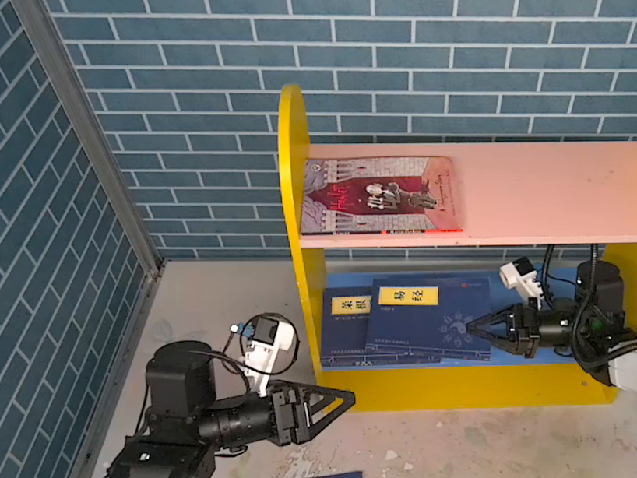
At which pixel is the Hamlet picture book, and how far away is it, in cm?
(360, 195), 73.8 cm
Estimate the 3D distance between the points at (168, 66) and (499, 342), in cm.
71.0
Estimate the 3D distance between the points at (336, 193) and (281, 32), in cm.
35.5
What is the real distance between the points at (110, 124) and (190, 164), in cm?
14.8
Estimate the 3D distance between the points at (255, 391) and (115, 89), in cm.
67.3
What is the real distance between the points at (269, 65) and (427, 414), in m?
0.653
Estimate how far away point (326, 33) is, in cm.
91.2
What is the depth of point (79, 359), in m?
1.021
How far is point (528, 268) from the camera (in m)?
0.885
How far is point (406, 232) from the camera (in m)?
0.702
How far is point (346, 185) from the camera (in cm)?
75.1
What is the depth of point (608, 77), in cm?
96.9
